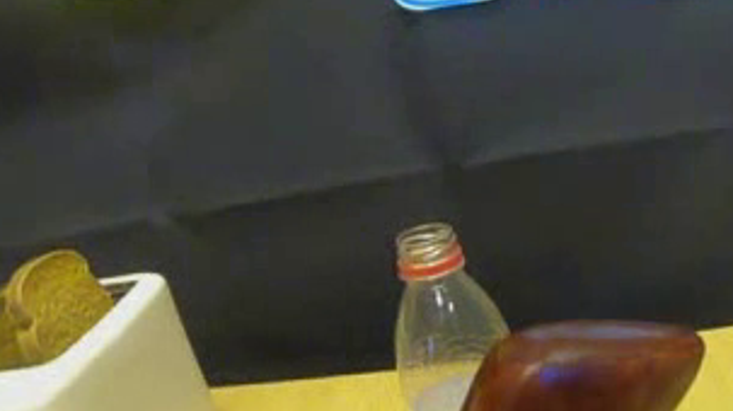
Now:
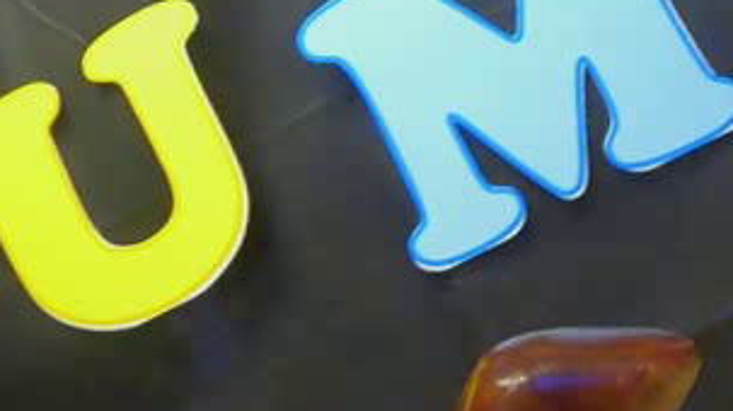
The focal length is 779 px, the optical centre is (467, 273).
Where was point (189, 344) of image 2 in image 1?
[152, 26]
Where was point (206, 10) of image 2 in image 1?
out of view
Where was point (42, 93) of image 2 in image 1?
out of view
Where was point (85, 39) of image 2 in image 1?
out of view
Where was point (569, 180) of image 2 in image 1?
out of view
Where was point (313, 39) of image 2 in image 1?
out of view
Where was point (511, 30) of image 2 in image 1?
out of view
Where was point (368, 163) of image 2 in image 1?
out of view
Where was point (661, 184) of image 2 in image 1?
out of view
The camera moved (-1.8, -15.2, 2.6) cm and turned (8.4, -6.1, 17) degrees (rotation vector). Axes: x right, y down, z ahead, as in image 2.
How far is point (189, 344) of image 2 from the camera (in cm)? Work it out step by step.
In image 1: (152, 26)
Lens distortion: too large to triangulate
Depth ~ 74.5 cm
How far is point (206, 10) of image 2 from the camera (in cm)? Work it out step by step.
In image 1: out of view, so can't triangulate
Depth ~ 69.7 cm
